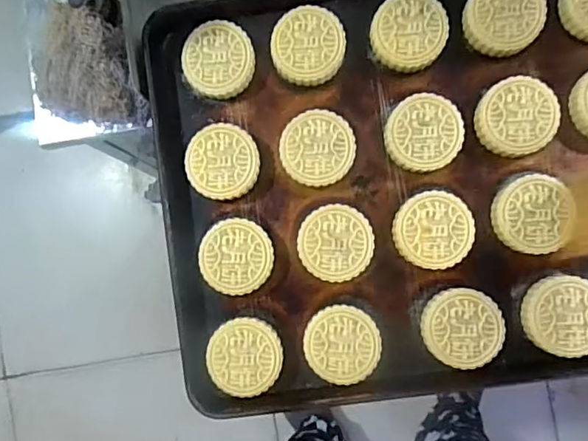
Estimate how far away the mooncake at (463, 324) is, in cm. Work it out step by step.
Endpoints: (420, 329), (506, 329)
Physical size ≈ 8.0 cm
Apparent size = 506 − 420 = 86 px
Focal length ≈ 540 px
Distance = focal length × physical size ÷ apparent size = 540 × 8.0 ÷ 86 = 50.2 cm
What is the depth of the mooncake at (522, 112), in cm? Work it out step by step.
Endpoints: (473, 117), (561, 117)
Physical size ≈ 8.2 cm
Apparent size = 561 − 473 = 88 px
Distance = focal length × physical size ÷ apparent size = 540 × 8.2 ÷ 88 = 50.3 cm
